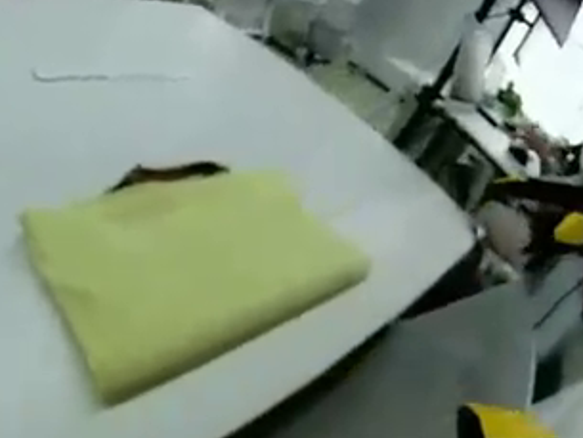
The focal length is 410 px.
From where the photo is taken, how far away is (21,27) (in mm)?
654

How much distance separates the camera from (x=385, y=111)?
264.7 centimetres

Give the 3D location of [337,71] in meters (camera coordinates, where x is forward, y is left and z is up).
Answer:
(4.598, -0.588, 1.735)

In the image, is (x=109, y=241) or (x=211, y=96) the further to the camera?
(x=211, y=96)

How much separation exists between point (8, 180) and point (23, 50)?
15.58 inches

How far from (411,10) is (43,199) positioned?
200.60 inches

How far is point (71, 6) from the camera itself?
0.862 m

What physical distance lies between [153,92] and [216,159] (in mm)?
198

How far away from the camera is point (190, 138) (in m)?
0.576

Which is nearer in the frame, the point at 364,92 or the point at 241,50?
the point at 241,50

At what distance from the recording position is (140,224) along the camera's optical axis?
0.370 meters

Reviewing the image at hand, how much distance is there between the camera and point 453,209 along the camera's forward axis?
86.8cm

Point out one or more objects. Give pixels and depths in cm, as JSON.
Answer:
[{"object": "yellow garment", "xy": [184, 270], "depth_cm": 36.9}, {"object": "dark collar", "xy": [165, 173], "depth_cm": 45.7}]

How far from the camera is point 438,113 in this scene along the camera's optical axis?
970 millimetres

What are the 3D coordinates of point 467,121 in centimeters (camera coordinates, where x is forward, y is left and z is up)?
(99.9, -47.9, 26.1)

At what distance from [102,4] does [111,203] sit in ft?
2.961

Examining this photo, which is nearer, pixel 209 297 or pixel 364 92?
pixel 209 297

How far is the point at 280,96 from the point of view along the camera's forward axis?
882 mm
